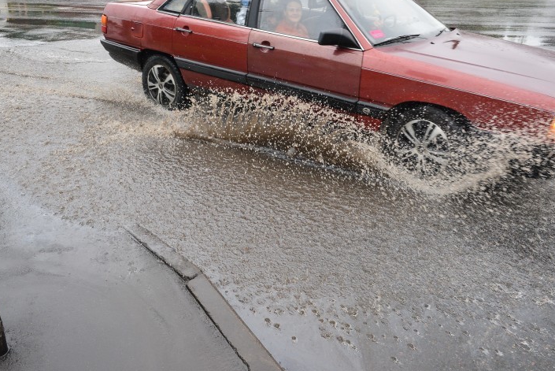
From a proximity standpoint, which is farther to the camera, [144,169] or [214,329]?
[144,169]

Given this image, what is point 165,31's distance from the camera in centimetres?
542

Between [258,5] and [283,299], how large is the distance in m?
3.19

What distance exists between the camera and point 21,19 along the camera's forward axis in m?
12.7

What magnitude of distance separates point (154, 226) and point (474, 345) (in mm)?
2246

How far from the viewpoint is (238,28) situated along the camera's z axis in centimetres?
493

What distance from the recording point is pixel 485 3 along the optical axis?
16.0 meters

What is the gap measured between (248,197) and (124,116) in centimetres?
248

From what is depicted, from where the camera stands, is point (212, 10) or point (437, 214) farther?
point (212, 10)

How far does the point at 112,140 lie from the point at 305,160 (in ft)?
6.72

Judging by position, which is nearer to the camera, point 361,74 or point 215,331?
point 215,331

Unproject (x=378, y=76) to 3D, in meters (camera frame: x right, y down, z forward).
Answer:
(0.86, -0.93, 4.11)

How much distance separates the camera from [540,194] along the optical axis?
13.5ft

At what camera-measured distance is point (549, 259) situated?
3299 millimetres

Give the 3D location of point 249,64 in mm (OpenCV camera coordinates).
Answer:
(-280, -1221, 4853)

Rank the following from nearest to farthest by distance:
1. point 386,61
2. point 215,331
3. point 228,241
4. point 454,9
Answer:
point 215,331 → point 228,241 → point 386,61 → point 454,9

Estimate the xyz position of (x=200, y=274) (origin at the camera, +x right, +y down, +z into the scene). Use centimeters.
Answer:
(-48, 55, 302)

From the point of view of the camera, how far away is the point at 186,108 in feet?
18.6

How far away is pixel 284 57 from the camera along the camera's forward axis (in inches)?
181

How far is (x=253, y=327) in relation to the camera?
2.73 meters

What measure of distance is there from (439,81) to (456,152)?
0.58 metres

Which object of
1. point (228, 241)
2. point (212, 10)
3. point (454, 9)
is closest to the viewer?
point (228, 241)

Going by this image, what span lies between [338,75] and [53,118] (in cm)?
341
